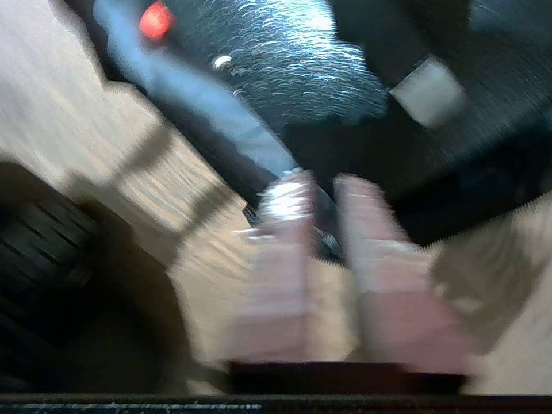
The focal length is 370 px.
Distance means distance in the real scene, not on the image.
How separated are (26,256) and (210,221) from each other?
192 millimetres

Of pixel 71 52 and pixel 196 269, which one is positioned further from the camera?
pixel 196 269

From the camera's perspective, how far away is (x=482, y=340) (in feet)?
1.502

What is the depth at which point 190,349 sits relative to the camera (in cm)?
59.6

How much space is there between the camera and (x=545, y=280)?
1.319 ft

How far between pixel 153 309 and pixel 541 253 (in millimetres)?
520

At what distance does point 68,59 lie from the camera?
1.336ft

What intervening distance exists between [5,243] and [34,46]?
0.214 metres

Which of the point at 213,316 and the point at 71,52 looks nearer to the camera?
the point at 71,52

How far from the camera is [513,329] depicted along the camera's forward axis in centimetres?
44.0

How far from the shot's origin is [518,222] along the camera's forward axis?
14.98 inches

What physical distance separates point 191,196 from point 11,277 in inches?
7.62

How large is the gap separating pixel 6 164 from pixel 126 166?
0.560 feet

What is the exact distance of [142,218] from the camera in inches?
19.30

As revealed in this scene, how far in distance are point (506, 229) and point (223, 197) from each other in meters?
0.320

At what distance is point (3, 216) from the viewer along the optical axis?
38.4 centimetres

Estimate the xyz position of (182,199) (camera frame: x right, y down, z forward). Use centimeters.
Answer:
(-11.5, -0.8, 46.0)

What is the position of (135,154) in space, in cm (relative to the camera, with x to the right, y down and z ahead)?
(-16.6, -6.2, 44.5)

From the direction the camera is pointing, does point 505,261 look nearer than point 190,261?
Yes

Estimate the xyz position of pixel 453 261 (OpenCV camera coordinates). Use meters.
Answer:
(0.206, 0.064, 0.418)

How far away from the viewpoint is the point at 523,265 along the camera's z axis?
40.0cm
